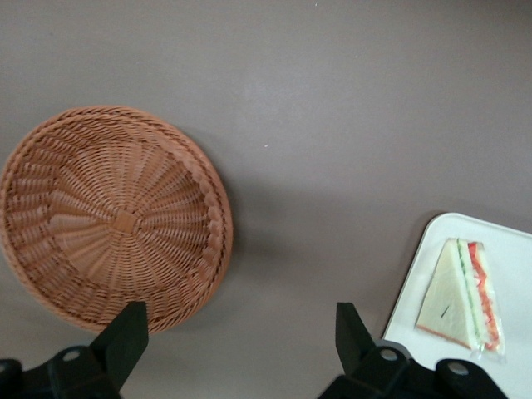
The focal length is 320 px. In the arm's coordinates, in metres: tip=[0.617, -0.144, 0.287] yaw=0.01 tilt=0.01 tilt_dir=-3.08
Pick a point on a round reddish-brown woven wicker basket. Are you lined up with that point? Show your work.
Round reddish-brown woven wicker basket: pixel (115, 214)
Spot straight below the gripper: (260, 207)
Offset right in the image ≈ -0.196 m
Offset up in the image ≈ -0.004 m
Image right, in the arm's axes = (cos(yaw), sin(yaw)) = (cos(0.01), sin(0.01)) = (1.000, 0.010)
Image up, in the arm's axes = (-sin(yaw), cos(yaw)) = (-0.010, 1.000)
Move = offset right * image right + offset up * image up = -0.196 * (1.000, 0.010) + (-0.004) * (-0.010, 1.000) = (-0.196, -0.006) m
Target = tip + move = (0.617, -0.144) + (-0.196, -0.006) = (0.421, -0.150) m
Length of the move = sqrt((-0.196)^2 + (-0.006)^2) = 0.196 m
Lined up (within 0.02 m)? 0.196 >= 0.02, so no
